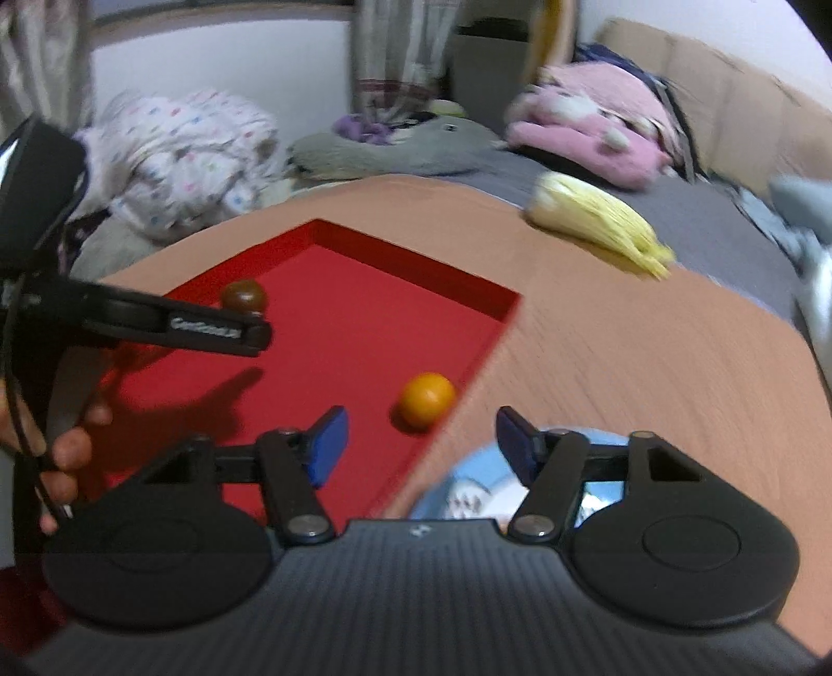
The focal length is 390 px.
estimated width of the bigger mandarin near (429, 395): 4 centimeters.
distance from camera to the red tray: 33 centimeters.
